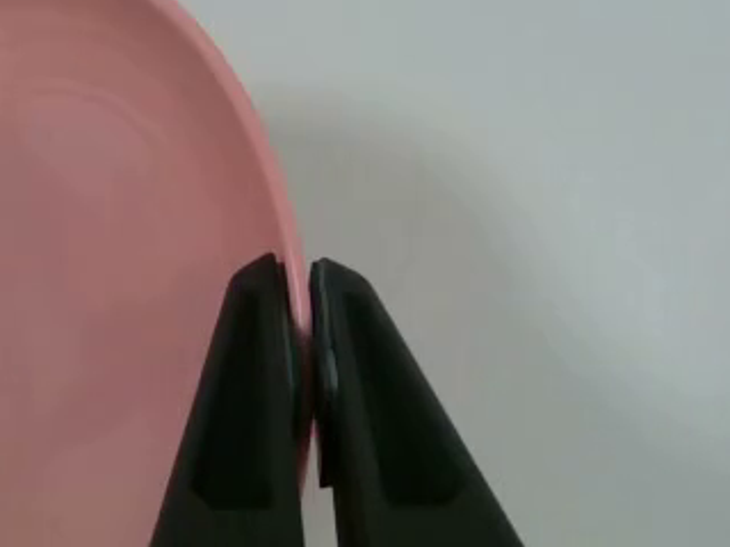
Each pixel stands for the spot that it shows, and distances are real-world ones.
<question>Pixel 361,511 from pixel 461,317, distance?</question>
<answer>About 14.0 cm</answer>
<question>Is pixel 247,215 farther from the camera than pixel 676,365? (yes/no)</question>
<answer>No</answer>
<question>i need the depth for pixel 361,511</question>
<answer>About 8.2 cm</answer>
<question>What's the camera depth reading for pixel 464,384?</question>
<answer>About 21.3 cm</answer>
<question>Find the depth of pixel 461,317.</question>
<answer>About 21.9 cm</answer>
